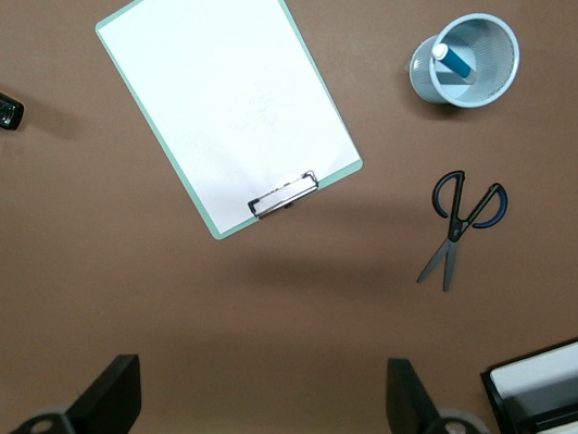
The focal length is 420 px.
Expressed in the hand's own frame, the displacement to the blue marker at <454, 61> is 18.0 cm to the right, 18.7 cm up and 29.3 cm forward.
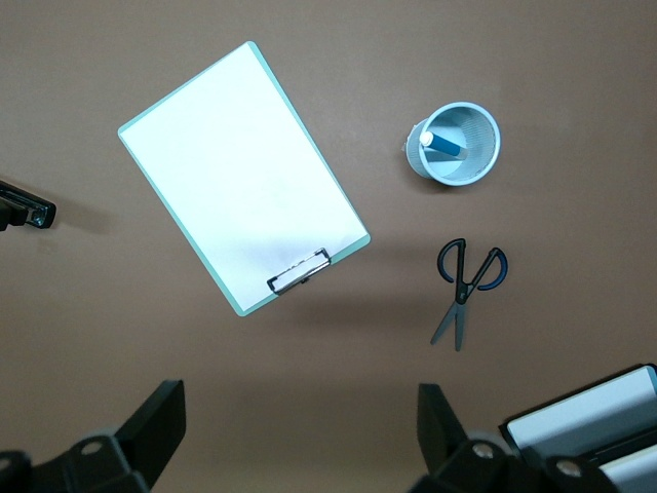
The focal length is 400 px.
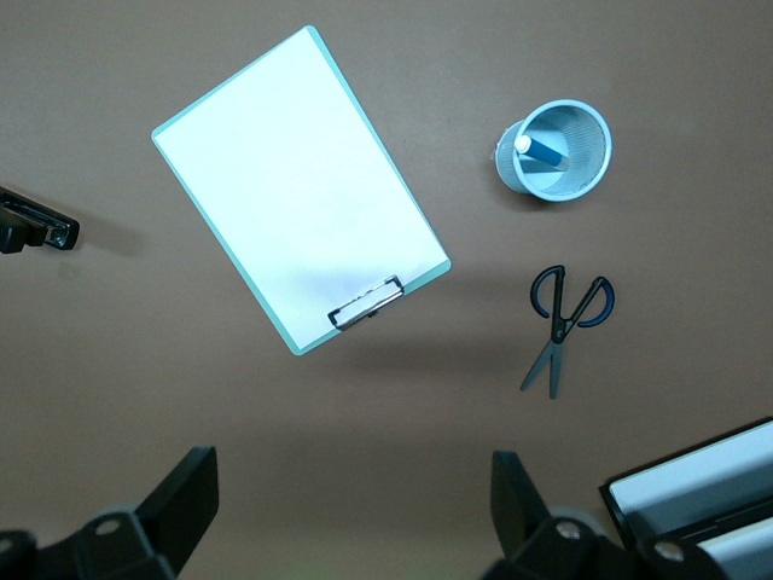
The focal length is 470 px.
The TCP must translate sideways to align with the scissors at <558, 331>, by 21.4 cm to the right.
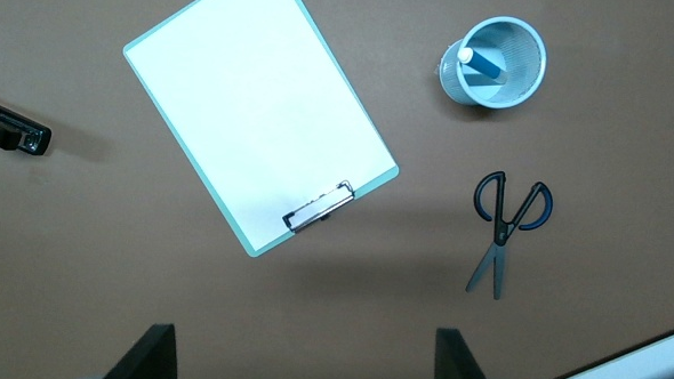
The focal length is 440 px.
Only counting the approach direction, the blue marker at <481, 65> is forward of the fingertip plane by 31.2 cm.
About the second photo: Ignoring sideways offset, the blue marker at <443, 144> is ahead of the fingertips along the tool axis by 30.6 cm.
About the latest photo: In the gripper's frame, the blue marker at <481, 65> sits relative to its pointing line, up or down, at 14.1 cm up.
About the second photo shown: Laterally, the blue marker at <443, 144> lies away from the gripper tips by 14.3 cm to the right.
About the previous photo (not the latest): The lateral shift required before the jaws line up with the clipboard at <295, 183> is 9.3 cm to the left.
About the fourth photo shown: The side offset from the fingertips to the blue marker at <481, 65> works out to 16.2 cm to the right.
